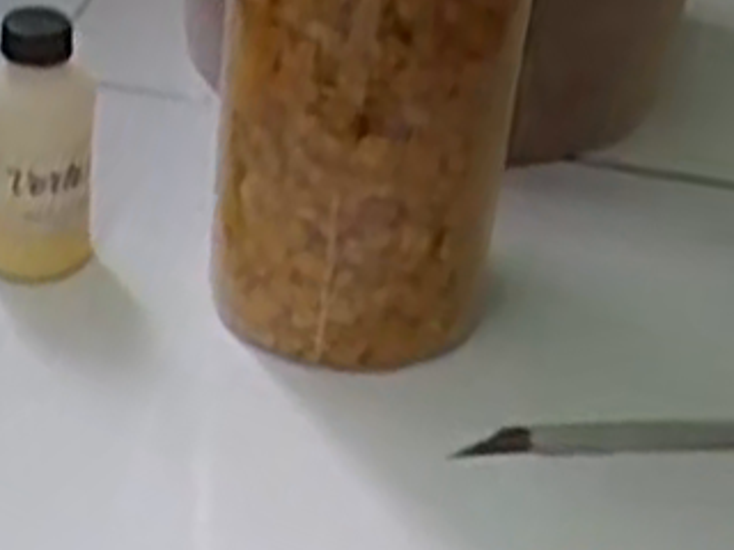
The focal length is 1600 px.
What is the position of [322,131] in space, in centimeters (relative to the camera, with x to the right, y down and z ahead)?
(-1.3, -4.0, 44.7)

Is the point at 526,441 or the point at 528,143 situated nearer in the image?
the point at 526,441

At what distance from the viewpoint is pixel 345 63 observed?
17.04 inches

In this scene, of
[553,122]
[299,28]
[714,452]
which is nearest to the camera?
[299,28]

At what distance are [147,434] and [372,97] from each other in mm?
145

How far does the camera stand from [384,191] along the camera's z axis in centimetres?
45.7

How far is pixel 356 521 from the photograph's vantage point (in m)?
0.51

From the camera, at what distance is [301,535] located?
519 millimetres

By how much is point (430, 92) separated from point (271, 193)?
5.8 cm

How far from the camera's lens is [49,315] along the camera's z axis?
512 mm

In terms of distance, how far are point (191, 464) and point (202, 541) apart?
3.0 centimetres

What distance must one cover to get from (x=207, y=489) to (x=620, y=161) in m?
0.21

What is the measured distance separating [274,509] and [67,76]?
0.15m

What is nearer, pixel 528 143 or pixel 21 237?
pixel 21 237

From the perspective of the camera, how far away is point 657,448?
0.48 metres

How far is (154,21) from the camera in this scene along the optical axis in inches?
29.85

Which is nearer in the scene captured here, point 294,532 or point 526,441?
point 526,441

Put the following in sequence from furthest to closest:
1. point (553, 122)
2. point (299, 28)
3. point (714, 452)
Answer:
point (553, 122), point (714, 452), point (299, 28)

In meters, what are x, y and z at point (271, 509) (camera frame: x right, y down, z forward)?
(-0.031, 0.075, 0.517)

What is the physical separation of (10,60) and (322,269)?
0.11 m

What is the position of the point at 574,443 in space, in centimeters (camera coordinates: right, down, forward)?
(6.1, 4.9, 47.2)

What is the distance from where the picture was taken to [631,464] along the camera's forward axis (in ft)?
1.56

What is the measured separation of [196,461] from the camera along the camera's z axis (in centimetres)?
51.5
